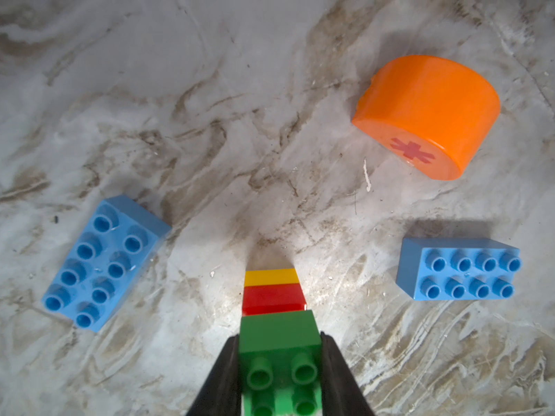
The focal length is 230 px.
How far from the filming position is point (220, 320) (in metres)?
0.152

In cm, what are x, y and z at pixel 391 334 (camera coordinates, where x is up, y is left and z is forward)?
(-8.6, -8.3, 16.5)

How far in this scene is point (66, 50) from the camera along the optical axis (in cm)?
11.9

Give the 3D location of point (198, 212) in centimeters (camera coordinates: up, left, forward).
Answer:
(-0.3, 4.6, 13.8)

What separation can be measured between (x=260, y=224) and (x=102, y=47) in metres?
0.116

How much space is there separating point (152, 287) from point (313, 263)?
0.101m

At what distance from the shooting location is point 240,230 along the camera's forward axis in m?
0.142

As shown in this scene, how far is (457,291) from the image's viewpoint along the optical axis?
0.139 meters

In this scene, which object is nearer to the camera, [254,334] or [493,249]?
[254,334]

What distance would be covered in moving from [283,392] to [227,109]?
0.415 ft

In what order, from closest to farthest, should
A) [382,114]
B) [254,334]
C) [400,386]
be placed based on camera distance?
[254,334] → [382,114] → [400,386]

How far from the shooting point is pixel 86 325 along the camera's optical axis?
0.402ft

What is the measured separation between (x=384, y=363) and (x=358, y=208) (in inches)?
4.49

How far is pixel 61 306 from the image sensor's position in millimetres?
118

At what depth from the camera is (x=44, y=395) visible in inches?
6.01

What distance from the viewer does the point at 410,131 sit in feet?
0.348

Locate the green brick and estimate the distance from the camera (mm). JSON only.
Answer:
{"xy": [279, 324], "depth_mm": 95}

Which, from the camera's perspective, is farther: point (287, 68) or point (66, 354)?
point (66, 354)
